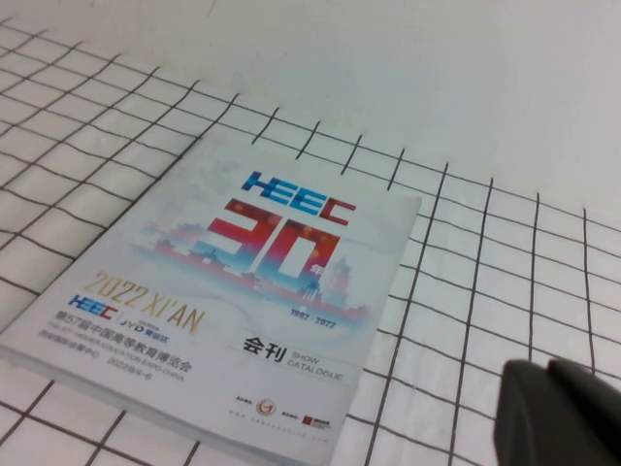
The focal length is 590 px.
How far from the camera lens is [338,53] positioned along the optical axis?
1.974 ft

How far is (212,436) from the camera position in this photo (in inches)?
13.63

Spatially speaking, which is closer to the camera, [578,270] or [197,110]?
[578,270]

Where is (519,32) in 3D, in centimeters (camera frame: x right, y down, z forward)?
(18.8, -19.1, 53.1)

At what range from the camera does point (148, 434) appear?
0.344 m

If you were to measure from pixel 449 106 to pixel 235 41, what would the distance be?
23.6 cm

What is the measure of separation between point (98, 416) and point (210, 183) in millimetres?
232

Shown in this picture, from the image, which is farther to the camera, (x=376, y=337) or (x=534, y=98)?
(x=534, y=98)

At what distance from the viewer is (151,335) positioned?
1.262 ft

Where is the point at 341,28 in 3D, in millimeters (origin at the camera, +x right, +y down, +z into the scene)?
(32, -215, 585)

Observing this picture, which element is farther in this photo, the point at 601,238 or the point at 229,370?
the point at 601,238

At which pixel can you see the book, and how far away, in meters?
(232, 291), 0.425 meters

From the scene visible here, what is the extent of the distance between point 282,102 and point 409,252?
0.249 meters

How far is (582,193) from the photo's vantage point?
2.000ft

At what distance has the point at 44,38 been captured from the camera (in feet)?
2.168

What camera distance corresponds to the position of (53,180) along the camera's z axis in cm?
49.3

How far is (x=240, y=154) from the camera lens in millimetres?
557
